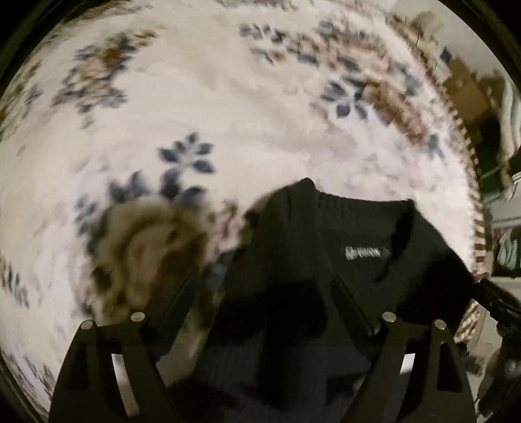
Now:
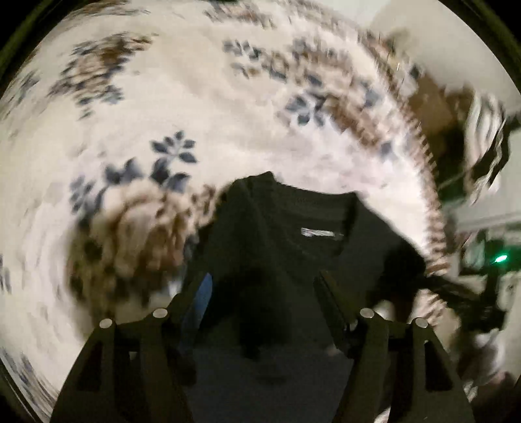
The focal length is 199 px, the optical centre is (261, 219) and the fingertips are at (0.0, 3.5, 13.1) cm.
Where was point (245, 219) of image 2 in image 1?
[279, 242]
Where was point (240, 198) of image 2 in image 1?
[274, 216]
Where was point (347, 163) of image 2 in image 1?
[395, 163]
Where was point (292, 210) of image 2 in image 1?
[336, 226]
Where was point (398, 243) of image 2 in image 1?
[446, 255]
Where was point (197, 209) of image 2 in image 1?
[217, 230]
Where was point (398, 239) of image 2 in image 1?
[447, 251]
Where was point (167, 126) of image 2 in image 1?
[177, 128]
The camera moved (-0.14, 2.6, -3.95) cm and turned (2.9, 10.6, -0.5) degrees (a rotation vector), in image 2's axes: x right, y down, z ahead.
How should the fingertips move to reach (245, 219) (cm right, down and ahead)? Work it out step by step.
In image 1: (279, 242)
Lens distortion: small
Without the rotation = (279, 242) rotated by (-2.9, -10.6, 0.5) degrees = (242, 252)
Parallax in y = 252 − 219 = 33 px
Pixels from centre = 252 − 219 = 33 px
Depth = (focal length × move down − pixels from centre × move ahead) / parallax = (199 × 2.6 − 33 × (-3.95)) / 33 = (517.4 − (-130.35)) / 33 = 647.75 / 33 = 19.6 cm
Right of the camera = (x − centre x) × depth / focal length = (245 − 261) × 19.6 / 199 = -1.6 cm
Down from the camera = (y − centre y) × depth / focal length = (219 − 219) × 19.6 / 199 = 0.0 cm
Offset = (right, down, depth) − fingertips = (-1.6, 0.0, 19.6) − (0.0, 3.5, 13.1) = (-1.6, -3.5, 6.5) cm
Between the fingers? no
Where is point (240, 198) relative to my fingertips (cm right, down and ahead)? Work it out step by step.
In image 1: (274, 216)
Lens distortion: small
Without the rotation = (274, 216) rotated by (-2.9, -10.6, 0.5) degrees = (237, 226)
Parallax in y = 226 − 198 = 28 px
Pixels from centre = 226 − 219 = 7 px
Depth = (focal length × move down − pixels from centre × move ahead) / parallax = (199 × 2.6 − 7 × (-3.95)) / 28 = (517.4 − (-27.65)) / 28 = 545.05 / 28 = 19.5 cm
Right of the camera = (x − centre x) × depth / focal length = (240 − 261) × 19.5 / 199 = -2.1 cm
Down from the camera = (y − centre y) × depth / focal length = (198 − 219) × 19.5 / 199 = -2.1 cm
Offset = (right, down, depth) − fingertips = (-2.1, -2.1, 19.5) − (0.0, 3.5, 13.1) = (-2.1, -5.6, 6.4) cm
Between the fingers? no
